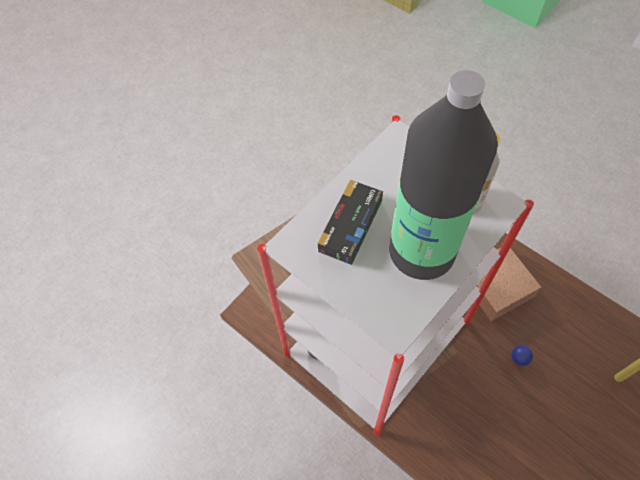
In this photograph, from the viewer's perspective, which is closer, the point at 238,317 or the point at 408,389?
the point at 408,389

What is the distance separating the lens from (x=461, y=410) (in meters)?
1.13

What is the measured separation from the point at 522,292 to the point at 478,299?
144mm

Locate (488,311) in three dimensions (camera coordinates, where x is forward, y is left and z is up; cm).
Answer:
(120.6, -34.0, -14.4)

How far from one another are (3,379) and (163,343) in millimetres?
488

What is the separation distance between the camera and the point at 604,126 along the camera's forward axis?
2.21 m

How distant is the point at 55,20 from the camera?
100.71 inches

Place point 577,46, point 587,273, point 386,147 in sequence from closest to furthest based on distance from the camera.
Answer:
point 386,147
point 587,273
point 577,46

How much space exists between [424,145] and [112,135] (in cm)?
193.2

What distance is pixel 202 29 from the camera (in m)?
2.51

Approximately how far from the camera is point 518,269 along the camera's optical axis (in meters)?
1.21

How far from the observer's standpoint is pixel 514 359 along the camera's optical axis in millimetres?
1153

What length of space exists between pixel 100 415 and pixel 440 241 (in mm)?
1431

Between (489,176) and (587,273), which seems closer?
(489,176)

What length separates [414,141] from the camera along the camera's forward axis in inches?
22.49

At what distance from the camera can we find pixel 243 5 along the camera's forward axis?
2571 millimetres

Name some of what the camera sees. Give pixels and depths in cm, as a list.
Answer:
- box (350, 222): 77.8 cm

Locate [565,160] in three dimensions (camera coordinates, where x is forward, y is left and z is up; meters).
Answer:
(2.143, -0.881, 0.285)
